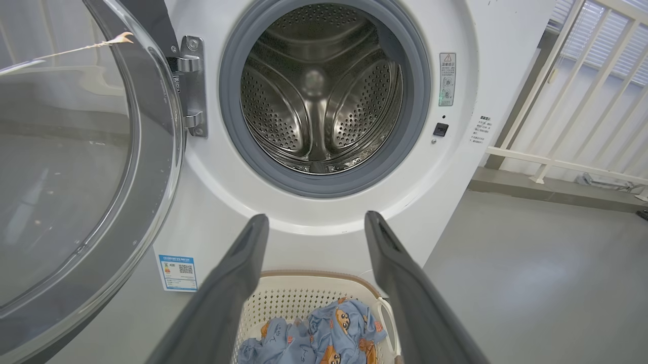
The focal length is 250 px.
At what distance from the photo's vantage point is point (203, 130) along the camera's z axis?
0.363 metres

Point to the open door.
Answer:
[76,177]

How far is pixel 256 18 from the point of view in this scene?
31.2cm

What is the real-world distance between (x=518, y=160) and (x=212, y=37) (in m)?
1.555

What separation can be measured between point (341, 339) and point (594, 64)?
155.0 cm

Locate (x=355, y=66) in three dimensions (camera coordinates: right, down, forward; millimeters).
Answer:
(82, -267, 623)

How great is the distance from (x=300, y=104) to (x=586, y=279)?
110.5 centimetres

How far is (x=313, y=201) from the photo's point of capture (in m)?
0.464

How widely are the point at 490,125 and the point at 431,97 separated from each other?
0.112m

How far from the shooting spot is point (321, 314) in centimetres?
49.8

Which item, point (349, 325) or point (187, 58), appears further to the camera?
point (349, 325)

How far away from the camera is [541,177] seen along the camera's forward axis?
1.315 meters

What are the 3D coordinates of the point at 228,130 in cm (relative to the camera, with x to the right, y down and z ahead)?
(-13.7, -6.4, 36.9)

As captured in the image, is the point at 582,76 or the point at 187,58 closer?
the point at 187,58

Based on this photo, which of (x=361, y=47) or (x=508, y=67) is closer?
(x=508, y=67)

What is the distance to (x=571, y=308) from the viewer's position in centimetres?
68.3

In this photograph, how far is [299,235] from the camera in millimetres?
477

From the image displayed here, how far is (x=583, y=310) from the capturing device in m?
0.679
